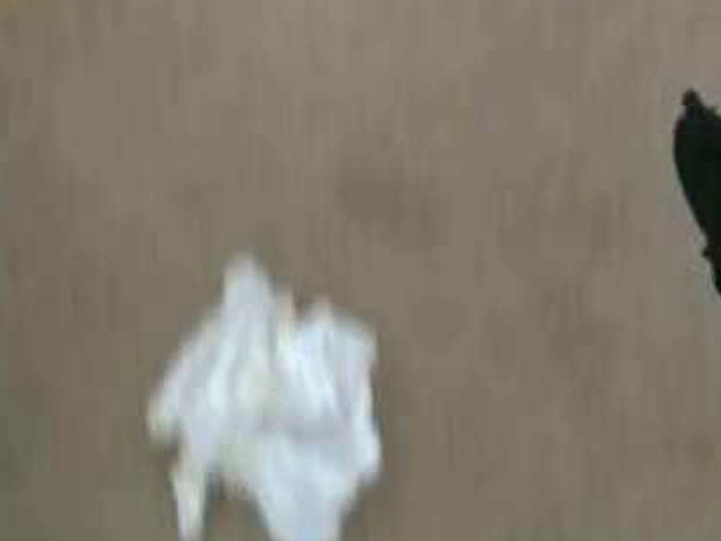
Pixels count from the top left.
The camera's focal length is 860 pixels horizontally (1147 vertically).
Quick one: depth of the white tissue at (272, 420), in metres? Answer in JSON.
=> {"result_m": 0.448}
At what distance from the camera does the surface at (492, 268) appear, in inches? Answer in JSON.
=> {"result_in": 19.2}
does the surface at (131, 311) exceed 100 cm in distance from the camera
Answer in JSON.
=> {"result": false}
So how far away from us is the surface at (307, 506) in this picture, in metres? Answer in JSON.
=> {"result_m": 0.442}
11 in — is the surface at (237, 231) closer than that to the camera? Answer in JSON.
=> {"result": false}
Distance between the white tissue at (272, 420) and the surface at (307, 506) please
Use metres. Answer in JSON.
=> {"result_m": 0.037}
